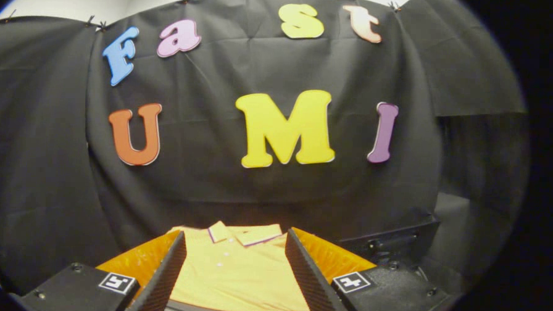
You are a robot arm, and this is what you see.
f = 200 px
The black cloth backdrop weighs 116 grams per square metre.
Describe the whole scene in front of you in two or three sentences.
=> A black cloth hangs as a backdrop, with colourful letters on it spelling "Fast UMI". Below it, something yellow that looks like a folded shirt lies between my two gripper fingers. Black-and-white square markers are visible on either side of the gripper.
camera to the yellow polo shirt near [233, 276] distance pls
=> 28.5 cm
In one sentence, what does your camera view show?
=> My view shows my gripper in front of a yellow, cloth-like item, with a black curtain behind it decorated with colourful letters.
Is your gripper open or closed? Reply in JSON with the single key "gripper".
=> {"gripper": "open"}
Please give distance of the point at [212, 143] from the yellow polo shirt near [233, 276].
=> 59.7 cm
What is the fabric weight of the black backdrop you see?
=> The black backdrop weighs 116 grams per square metre.
